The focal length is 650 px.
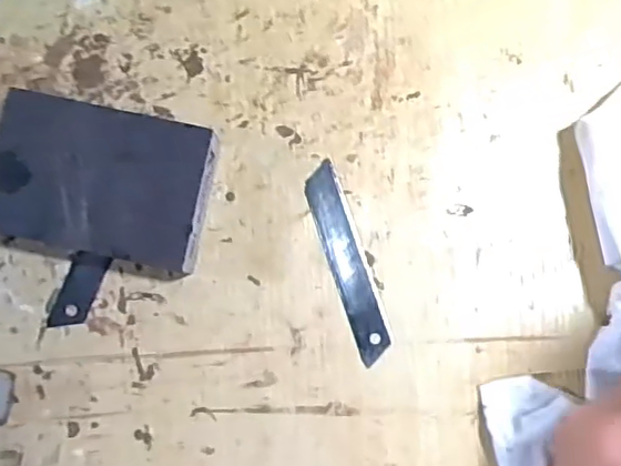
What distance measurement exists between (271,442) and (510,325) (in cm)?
13.1

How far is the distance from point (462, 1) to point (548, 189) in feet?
0.350

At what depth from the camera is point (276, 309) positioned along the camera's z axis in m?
0.326

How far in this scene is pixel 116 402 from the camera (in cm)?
32.2

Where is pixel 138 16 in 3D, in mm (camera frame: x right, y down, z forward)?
(-90, -114, 343)

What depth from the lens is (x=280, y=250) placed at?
0.330 meters

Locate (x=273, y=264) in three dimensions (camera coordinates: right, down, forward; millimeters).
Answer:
(-19, 16, 329)

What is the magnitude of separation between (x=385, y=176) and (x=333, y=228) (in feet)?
0.121

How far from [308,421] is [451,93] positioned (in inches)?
7.06

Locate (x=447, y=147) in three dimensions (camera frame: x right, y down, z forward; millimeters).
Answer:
(70, -44, 332)

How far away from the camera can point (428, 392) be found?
31.8 centimetres

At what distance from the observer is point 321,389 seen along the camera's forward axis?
0.320 meters

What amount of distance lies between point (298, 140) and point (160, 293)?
0.104m

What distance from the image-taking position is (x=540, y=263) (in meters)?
0.324

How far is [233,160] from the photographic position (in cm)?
33.5

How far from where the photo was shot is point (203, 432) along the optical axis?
31.8 cm

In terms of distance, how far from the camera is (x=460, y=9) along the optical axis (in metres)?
0.338

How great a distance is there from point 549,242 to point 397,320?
0.279ft
